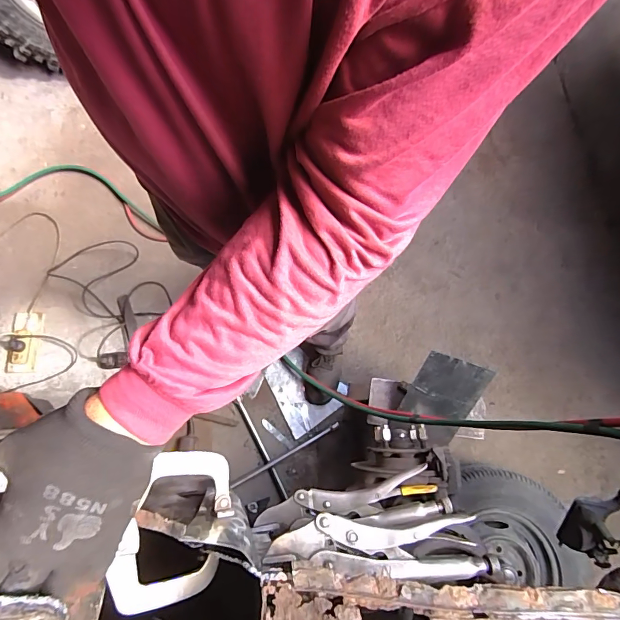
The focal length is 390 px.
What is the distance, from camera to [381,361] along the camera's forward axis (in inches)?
54.09

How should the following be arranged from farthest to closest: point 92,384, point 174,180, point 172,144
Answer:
point 92,384 → point 174,180 → point 172,144

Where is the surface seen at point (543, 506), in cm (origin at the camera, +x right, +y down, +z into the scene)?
(68.1, 57.4, 115.0)

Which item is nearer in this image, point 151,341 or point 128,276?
point 151,341

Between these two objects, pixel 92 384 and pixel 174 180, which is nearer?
pixel 174 180

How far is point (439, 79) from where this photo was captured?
212mm

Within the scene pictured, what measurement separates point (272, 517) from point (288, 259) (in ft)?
1.023

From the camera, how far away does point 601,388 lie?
1.422 m

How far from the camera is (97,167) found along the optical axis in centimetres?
154.7

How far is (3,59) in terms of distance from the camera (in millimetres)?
1670

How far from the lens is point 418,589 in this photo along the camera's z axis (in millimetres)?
292

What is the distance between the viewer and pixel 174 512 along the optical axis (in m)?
0.400

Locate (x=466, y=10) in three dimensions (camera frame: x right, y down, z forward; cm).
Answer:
(6.8, -13.1, 17.1)

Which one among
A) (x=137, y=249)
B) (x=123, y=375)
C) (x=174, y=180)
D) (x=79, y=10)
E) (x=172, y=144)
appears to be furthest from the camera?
(x=137, y=249)

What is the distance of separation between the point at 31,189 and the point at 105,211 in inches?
12.64

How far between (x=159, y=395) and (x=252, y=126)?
0.724 feet

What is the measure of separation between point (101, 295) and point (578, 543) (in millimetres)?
1526

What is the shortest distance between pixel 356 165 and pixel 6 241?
167.3 centimetres

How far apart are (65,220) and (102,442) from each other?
1496 millimetres

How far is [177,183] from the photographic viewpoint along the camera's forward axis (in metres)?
0.392

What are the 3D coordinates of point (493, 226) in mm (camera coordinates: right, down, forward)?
(732, -333, 1567)

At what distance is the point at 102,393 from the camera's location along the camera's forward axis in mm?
305
